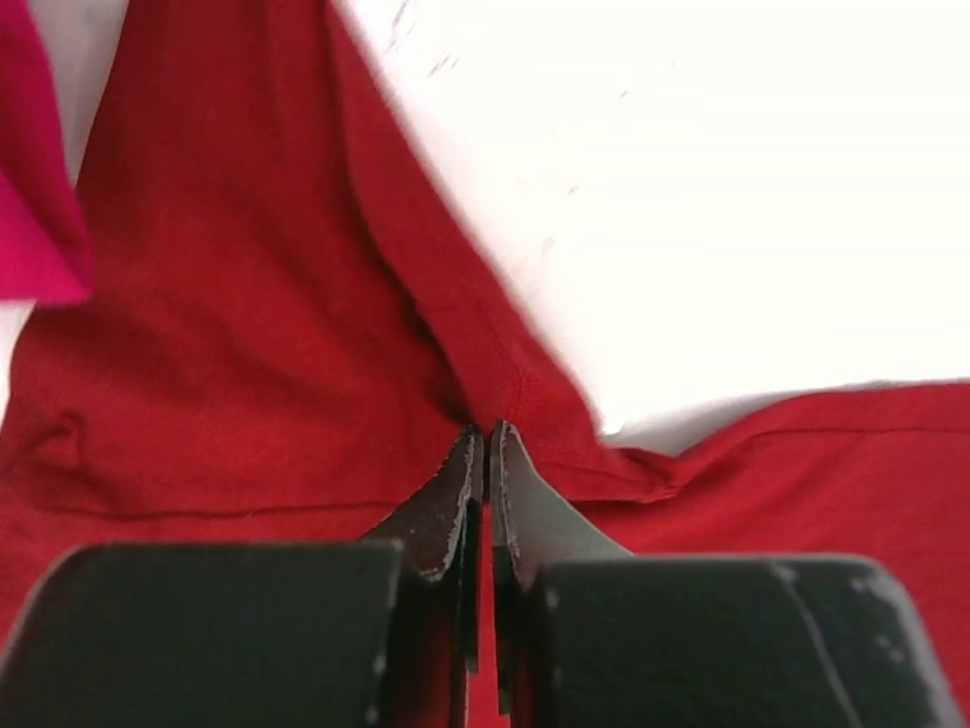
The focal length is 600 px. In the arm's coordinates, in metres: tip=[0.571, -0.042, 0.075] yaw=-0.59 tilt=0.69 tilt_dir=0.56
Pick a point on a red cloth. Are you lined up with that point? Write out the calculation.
Red cloth: at (288, 342)
Where the gripper would land if lowered straight down: (439, 385)
Offset right in the image: about -0.046 m
Offset up in the image: about 0.018 m
Image right, in the arm's axes = (cos(yaw), sin(yaw)) = (cos(-0.59), sin(-0.59)) = (0.831, -0.556)
Image up, in the arm's axes = (-sin(yaw), cos(yaw)) = (0.556, 0.831)
Move = offset right * image right + offset up * image up = -0.046 * (0.831, -0.556) + 0.018 * (0.556, 0.831) = (-0.028, 0.041) m
Goal = tip + move = (0.571, -0.042) + (-0.028, 0.041) = (0.543, -0.001) m
Length of the move = sqrt((-0.028)^2 + 0.041^2) = 0.050 m
Lined up (within 0.02 m)? 0.050 >= 0.02, so no
